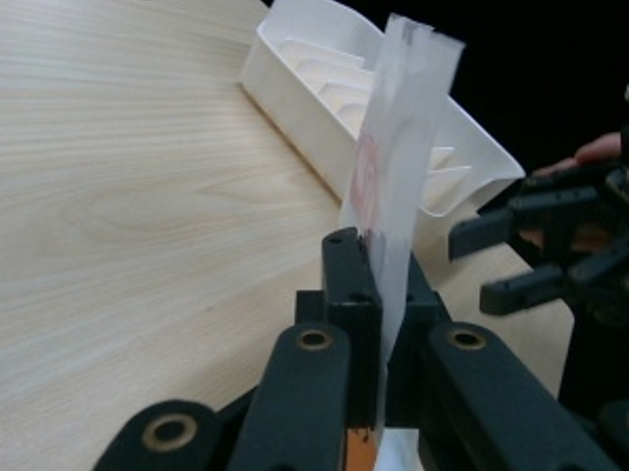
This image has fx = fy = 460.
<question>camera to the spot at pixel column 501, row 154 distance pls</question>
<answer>Looking through the camera, the spot at pixel column 501, row 154 is about 39.1cm away.</answer>
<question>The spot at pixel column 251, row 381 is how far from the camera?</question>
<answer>The picture puts the spot at pixel column 251, row 381 at a depth of 20.7cm.</answer>
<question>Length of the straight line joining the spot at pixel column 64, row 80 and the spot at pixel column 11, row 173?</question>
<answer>Measured in 3D, the distance from the spot at pixel column 64, row 80 to the spot at pixel column 11, row 173 is 9.3cm.</answer>
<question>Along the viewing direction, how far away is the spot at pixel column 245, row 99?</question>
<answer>From the lens, the spot at pixel column 245, row 99 is about 39.8cm away.</answer>
